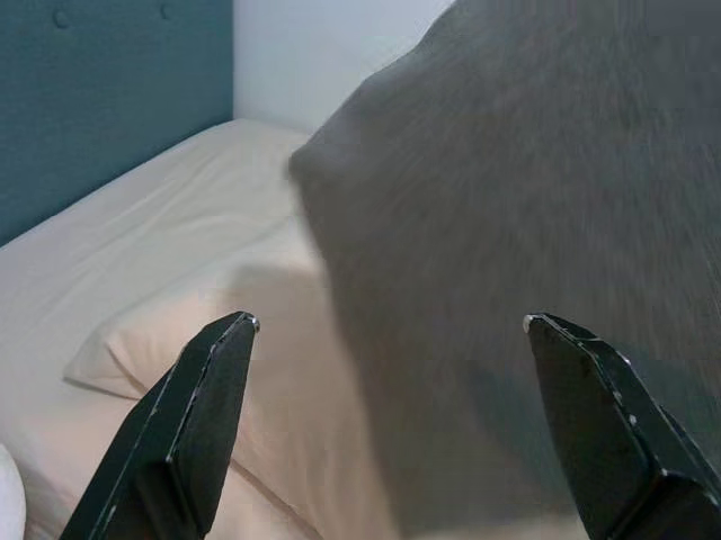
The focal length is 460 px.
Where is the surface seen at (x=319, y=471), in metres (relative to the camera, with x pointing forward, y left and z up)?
(0.376, 0.038, -0.169)

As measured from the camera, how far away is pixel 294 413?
39.3 cm

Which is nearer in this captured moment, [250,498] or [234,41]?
[250,498]

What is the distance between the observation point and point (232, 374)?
9.7cm

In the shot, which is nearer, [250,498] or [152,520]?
[152,520]

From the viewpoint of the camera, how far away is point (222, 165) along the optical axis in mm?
916

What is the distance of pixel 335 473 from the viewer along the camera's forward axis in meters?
0.369

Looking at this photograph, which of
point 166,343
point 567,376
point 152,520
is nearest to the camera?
point 152,520

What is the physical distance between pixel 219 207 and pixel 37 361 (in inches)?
15.74

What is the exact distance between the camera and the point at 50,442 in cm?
45.7

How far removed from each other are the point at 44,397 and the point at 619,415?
0.579 metres

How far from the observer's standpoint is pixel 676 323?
105 mm

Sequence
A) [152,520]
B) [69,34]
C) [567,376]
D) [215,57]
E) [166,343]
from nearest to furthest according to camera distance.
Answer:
[152,520], [567,376], [166,343], [69,34], [215,57]

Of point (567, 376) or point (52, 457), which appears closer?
point (567, 376)

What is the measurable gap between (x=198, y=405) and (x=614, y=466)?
6.9cm

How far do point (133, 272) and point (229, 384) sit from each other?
0.695m

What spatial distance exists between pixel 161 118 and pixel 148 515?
0.971m

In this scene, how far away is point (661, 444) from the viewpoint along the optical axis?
0.068 m

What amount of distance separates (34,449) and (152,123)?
0.641 meters

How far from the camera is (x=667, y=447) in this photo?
0.068 metres

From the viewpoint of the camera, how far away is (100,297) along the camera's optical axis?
63.6cm

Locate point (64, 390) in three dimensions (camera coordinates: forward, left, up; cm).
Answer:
(49.8, 32.9, -13.6)

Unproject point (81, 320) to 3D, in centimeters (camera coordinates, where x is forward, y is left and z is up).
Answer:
(58.6, 36.5, -6.9)
